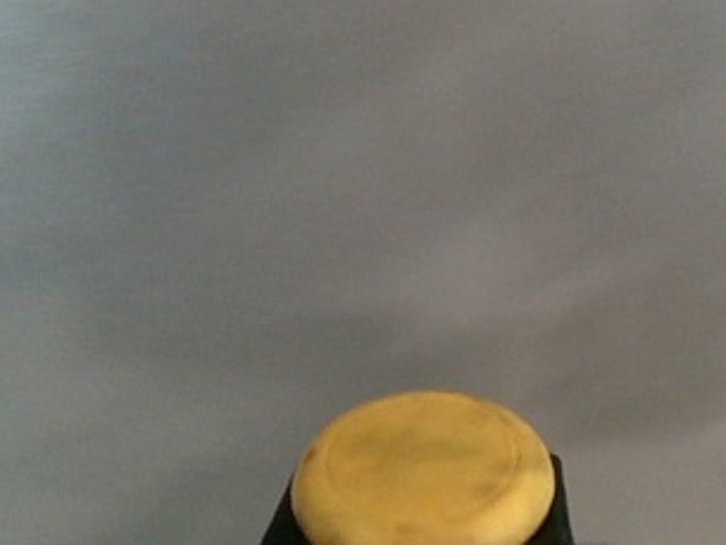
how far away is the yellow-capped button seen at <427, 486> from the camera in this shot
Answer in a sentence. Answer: The depth is 13.2 centimeters.
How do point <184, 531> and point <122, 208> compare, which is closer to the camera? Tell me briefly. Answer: Should be point <122, 208>.
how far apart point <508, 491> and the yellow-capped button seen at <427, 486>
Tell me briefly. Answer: Around 1.1 centimeters, point to point.
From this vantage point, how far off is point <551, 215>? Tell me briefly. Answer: About 19.7 centimeters from the camera.
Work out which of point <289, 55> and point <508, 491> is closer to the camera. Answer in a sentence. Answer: That's point <508, 491>.
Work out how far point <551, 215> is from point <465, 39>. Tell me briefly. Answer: Around 4.4 centimeters, point to point.
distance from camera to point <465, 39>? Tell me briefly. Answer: About 17.7 centimeters.
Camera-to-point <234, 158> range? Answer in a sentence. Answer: It's 19.6 centimeters away.
